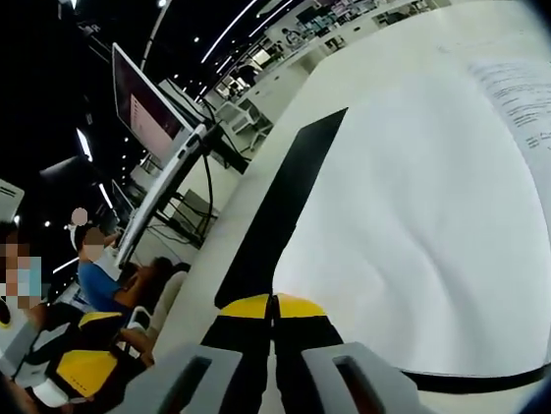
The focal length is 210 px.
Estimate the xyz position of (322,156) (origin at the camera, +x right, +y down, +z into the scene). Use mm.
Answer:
(59, -63, 251)

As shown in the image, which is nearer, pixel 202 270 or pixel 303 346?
pixel 303 346

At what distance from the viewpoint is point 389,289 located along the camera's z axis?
0.325 ft

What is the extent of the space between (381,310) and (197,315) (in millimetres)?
221

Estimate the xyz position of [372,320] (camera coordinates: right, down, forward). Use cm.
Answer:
(5.5, 6.3, 9.5)

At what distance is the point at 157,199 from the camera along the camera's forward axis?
0.885ft

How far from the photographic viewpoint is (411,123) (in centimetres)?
16.0

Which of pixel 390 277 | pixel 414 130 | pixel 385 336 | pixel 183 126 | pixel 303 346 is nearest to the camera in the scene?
pixel 303 346

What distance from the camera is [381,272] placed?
0.11m

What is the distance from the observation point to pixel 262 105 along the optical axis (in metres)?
2.42

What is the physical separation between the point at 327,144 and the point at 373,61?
0.30 metres

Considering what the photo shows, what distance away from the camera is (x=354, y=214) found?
0.513 feet

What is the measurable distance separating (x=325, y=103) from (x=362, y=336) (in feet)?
1.28

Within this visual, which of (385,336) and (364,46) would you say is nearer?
(385,336)

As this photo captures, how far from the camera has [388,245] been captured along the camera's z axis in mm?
118

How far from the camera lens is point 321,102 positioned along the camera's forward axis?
0.38 meters

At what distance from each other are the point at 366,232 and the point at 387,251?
0.080 ft
